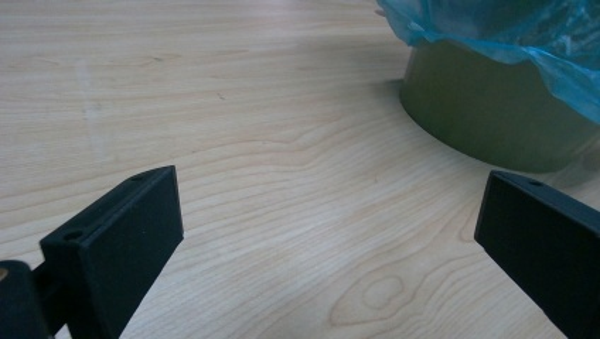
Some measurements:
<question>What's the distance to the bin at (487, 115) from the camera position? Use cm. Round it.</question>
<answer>approx. 22 centimetres</answer>
